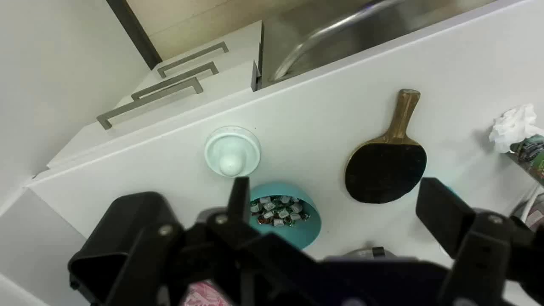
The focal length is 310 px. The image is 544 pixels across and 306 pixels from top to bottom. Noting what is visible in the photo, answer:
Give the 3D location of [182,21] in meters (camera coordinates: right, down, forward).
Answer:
(-0.380, -0.554, 1.303)

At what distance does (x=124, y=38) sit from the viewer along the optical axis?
3.915 ft

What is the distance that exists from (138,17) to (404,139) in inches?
47.24

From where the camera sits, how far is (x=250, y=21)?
131.0 cm

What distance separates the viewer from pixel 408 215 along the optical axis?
711 mm

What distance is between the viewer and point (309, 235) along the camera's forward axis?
0.65 metres

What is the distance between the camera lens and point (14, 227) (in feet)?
1.90

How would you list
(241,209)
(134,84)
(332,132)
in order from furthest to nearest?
1. (134,84)
2. (332,132)
3. (241,209)

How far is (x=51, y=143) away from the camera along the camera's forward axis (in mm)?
715

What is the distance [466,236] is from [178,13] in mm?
1405

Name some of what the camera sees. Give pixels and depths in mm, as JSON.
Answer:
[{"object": "white lid", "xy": [233, 152], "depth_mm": 534}]

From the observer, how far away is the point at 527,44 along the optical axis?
0.49 meters

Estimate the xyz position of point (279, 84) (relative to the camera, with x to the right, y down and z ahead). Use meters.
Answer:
(0.009, -0.121, 0.540)

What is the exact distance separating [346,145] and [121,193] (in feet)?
1.51

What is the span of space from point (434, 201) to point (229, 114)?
1.419ft

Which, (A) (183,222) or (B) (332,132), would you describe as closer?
(B) (332,132)

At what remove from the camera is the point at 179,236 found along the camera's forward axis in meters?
0.11

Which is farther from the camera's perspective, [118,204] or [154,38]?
[154,38]
